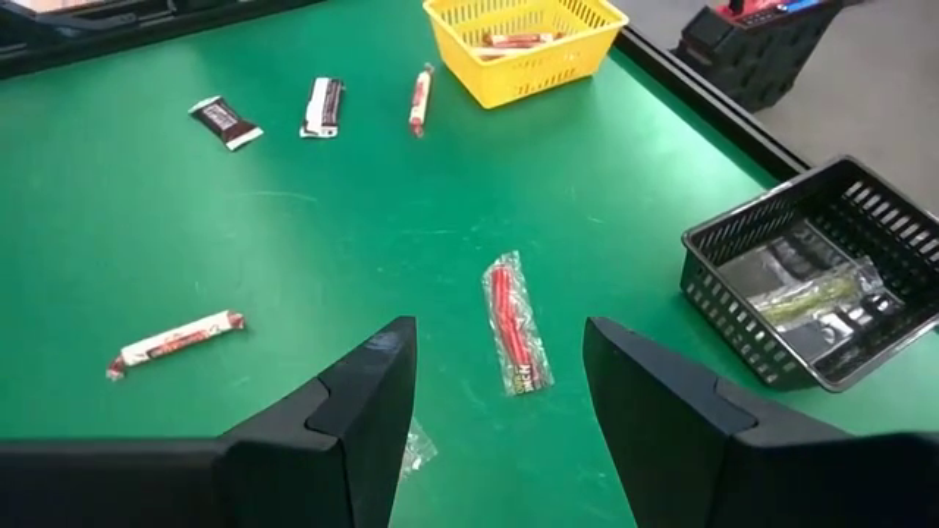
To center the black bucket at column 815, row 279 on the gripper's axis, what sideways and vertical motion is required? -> 0.226 m right / 0.068 m down
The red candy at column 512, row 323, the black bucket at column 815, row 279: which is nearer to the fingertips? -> The red candy
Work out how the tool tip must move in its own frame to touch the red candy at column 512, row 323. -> 0.017 m right / 0.089 m down / 0.178 m forward
